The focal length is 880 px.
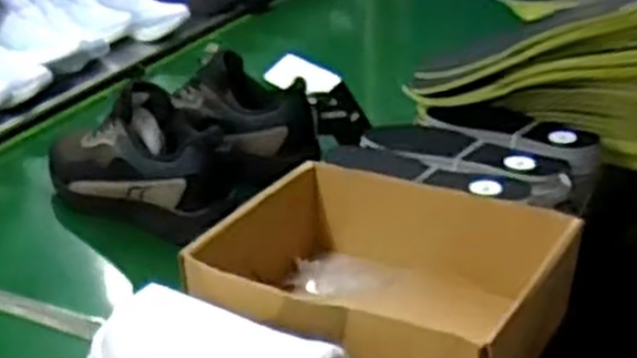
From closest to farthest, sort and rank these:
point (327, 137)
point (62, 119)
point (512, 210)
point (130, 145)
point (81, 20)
point (512, 210) → point (130, 145) → point (327, 137) → point (62, 119) → point (81, 20)

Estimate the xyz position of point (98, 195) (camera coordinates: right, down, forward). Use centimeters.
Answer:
(-25.3, 1.9, 98.9)

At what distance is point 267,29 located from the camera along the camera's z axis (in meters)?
1.638

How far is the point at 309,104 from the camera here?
1.073 metres

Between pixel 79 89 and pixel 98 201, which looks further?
pixel 79 89

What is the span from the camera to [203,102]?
1062 millimetres

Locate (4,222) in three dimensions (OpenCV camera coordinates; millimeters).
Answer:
(-410, 56, 1110)

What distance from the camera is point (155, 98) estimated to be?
0.997 m

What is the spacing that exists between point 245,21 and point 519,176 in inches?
36.85

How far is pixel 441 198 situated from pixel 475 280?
0.083 meters

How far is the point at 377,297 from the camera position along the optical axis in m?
0.806

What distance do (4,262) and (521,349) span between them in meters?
0.677

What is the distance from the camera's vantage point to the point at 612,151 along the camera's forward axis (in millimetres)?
1034

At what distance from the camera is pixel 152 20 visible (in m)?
1.519

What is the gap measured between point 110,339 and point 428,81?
586 millimetres

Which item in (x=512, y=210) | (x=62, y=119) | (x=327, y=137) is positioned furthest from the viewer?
(x=62, y=119)

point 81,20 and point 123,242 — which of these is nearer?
point 123,242

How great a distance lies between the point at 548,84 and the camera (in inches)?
40.25

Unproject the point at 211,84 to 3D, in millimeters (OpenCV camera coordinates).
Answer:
(-129, -113, 1052)

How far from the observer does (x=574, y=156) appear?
977 millimetres

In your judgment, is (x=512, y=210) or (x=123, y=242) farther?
(x=123, y=242)

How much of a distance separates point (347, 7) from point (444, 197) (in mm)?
1443

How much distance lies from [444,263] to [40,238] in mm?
531
